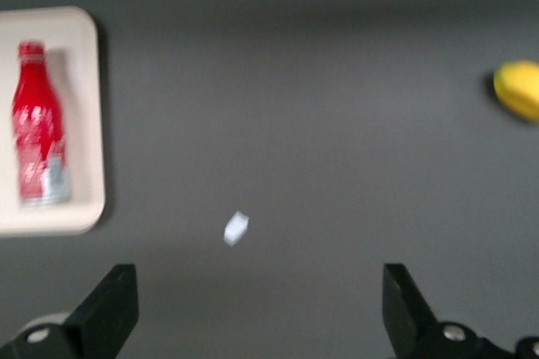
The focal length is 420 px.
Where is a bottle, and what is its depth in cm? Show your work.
Location: (36, 111)
Opposite edges: (28, 40), (46, 204)
Size in the image = √((46 − 28)² + (204 − 40)²) = 165 px
Actual size ≈ 19.6 cm
Depth = focal length × actual size / size in the image = 420 × 19.6 / 165 = 49.9 cm
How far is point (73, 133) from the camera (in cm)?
51.8
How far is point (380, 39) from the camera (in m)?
0.51
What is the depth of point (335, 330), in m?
0.50
